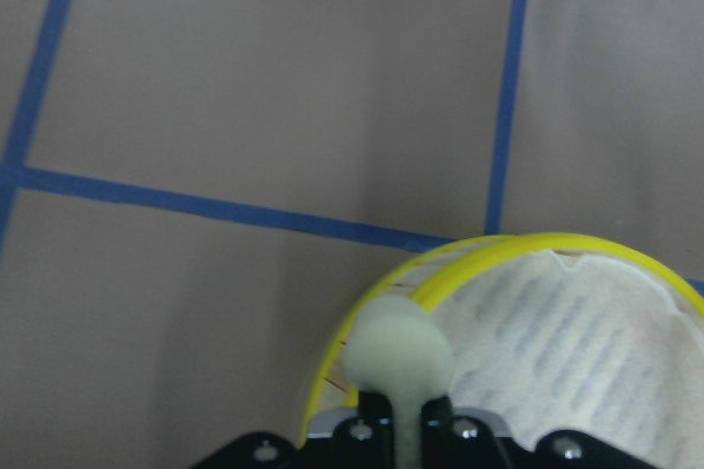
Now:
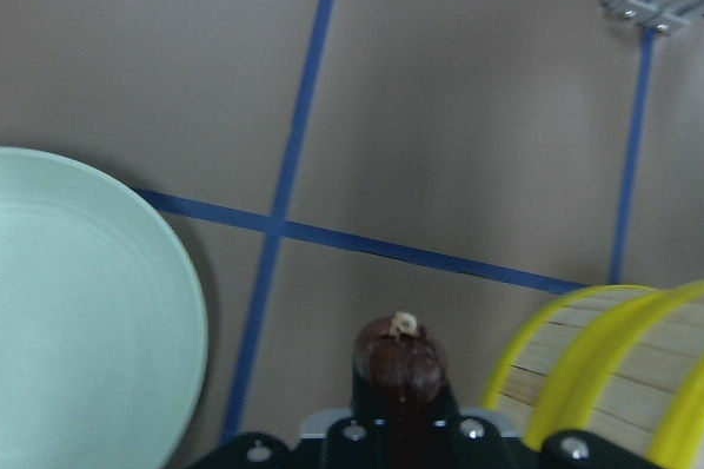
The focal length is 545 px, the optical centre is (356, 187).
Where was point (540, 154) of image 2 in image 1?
[388, 80]
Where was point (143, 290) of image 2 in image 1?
out of view
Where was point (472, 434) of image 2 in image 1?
on the gripper
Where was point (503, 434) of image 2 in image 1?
on the gripper
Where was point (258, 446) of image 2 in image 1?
on the gripper
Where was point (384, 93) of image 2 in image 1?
[170, 5]
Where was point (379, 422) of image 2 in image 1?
on the gripper
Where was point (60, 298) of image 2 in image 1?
out of view
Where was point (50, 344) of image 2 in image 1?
out of view
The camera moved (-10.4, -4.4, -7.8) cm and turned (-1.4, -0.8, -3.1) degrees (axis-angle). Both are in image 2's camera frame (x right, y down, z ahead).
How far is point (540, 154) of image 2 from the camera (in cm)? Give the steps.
In image 1: (388, 80)
Lens distortion: small
Corrected for the turn = (388, 80) rotated by (1.4, 0.8, 3.1) degrees = (402, 68)
Shift in x = 402 - 540 = -138 px
Pixels from centre = 402 - 356 = 46 px
Depth = (focal length × move right - pixels from centre × move ahead) / shift = (545 × (-10.4) - 46 × (-7.8)) / (-138) = (-5668 - (-358.8)) / (-138) = -5309.2 / (-138) = 38.5 cm
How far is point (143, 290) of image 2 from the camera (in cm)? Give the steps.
In image 1: out of view, so can't triangulate
Depth by eye ≈ 29.4 cm
